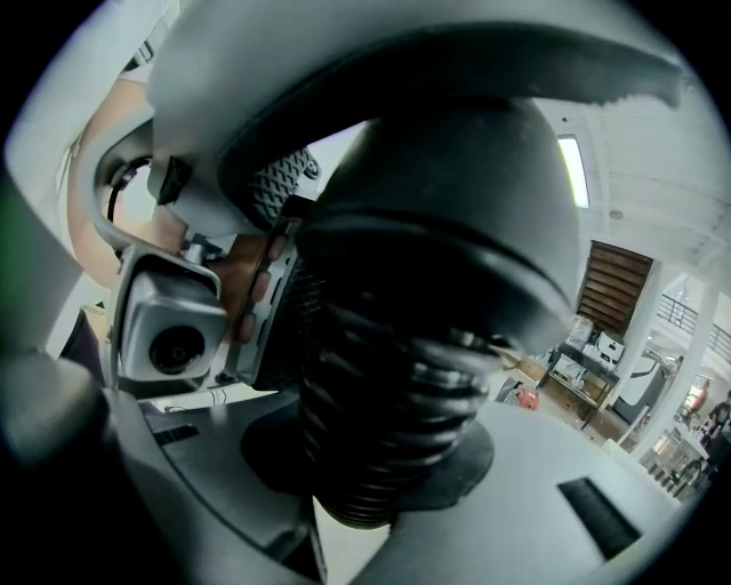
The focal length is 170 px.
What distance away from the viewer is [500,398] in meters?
1.294

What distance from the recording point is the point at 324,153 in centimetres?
141.8

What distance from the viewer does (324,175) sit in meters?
1.504

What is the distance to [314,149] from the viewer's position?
1362 millimetres
